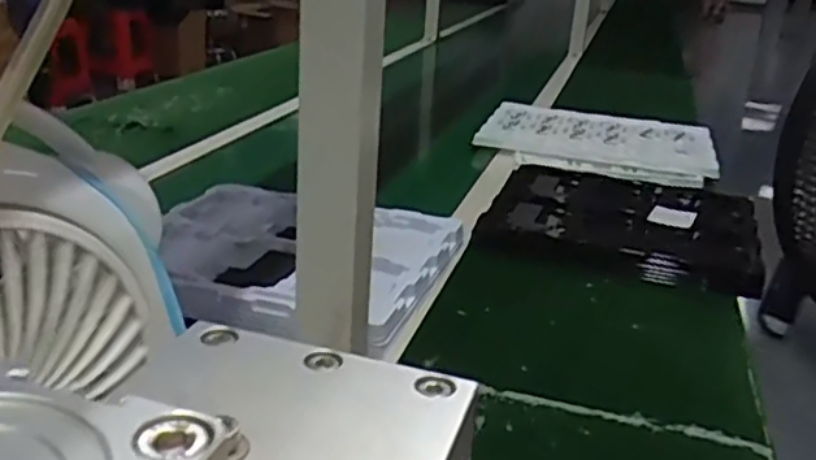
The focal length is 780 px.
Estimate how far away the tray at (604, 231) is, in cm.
101.7
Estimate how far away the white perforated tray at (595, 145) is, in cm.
134.9
